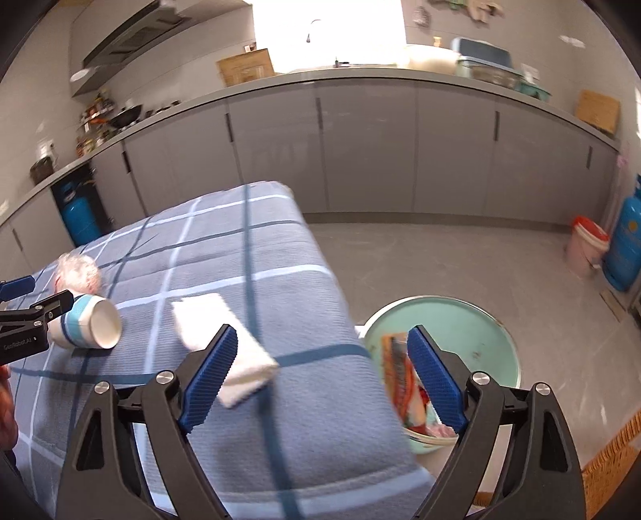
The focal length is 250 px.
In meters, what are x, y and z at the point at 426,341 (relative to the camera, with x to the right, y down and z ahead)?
(0.044, 0.034, 0.094)

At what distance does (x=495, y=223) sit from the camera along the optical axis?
3.636ft

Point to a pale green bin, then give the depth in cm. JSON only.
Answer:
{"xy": [473, 320], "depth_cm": 30.9}

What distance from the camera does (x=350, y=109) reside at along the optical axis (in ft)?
2.933

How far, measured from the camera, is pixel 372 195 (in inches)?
44.86

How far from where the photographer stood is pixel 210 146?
1.055 metres

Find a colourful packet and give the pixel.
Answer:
(401, 380)

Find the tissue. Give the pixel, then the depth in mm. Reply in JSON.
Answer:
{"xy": [248, 363], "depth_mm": 142}

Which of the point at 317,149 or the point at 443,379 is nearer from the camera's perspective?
the point at 443,379

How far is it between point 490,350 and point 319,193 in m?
1.034

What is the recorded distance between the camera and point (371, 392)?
0.143 meters

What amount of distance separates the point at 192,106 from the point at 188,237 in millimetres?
1033

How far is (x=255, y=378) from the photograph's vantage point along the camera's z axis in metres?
0.143

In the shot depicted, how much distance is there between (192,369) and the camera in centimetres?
7.5

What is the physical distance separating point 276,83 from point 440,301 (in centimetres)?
103.9

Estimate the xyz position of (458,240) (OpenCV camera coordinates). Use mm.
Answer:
(669, -107, 1075)

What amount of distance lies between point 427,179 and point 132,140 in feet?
5.514

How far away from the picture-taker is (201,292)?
23.3 cm

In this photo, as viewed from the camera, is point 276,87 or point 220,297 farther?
point 276,87

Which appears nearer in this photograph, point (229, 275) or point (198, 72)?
point (229, 275)
